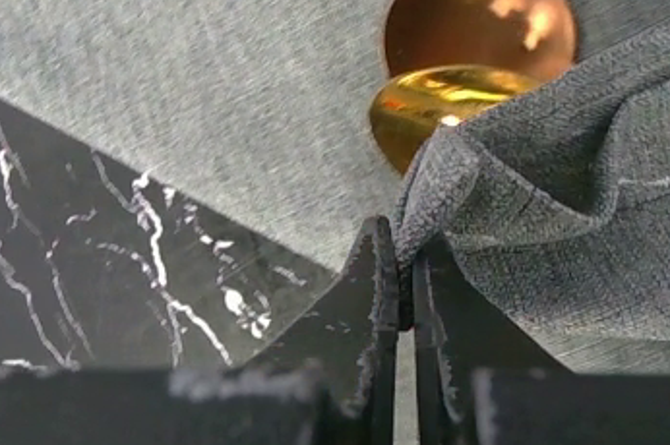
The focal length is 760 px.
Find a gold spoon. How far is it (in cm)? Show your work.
Position in the image: (423, 99)
Edge pixels: (375, 140), (489, 67)
Apparent span = sqrt((489 - 375)**2 + (140 - 67)**2) = 135 px
Actual span ~ 3.6 cm
Distance = focal length * actual span / apparent span = 760 * 3.6 / 135 = 20.3 cm
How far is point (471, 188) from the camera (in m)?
0.143
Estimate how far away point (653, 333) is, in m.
0.178
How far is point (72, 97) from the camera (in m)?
0.254
